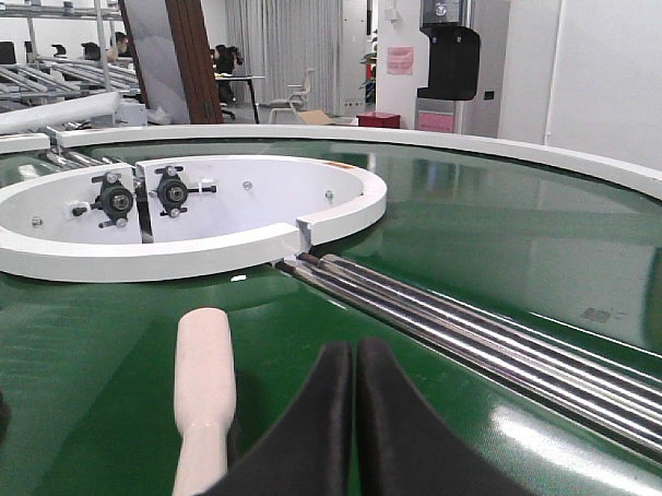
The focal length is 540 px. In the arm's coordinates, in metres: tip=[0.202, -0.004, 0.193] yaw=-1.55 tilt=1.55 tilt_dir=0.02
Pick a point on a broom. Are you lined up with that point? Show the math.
Broom: pixel (204, 384)
Spot straight below the gripper: below the picture
Gap right in the picture ~ -0.086 m
Gap up in the picture ~ 0.180 m
Picture right, in the arm's axes = (cos(yaw), sin(yaw)) = (cos(-1.55), sin(-1.55)) = (0.021, -1.000)
Picture up, in the arm's axes = (-sin(yaw), cos(yaw)) = (1.000, 0.021)
Move = gap right * picture right + gap up * picture up = -0.086 * (0.021, -1.000) + 0.180 * (1.000, 0.021) = (0.178, 0.090) m
Target = tip + move = (0.202, -0.004) + (0.178, 0.090) = (0.380, 0.086) m
Length of the move = sqrt(0.178**2 + 0.090**2) = 0.199 m
Lined up (within 0.02 m)? 0.199 >= 0.02, so no
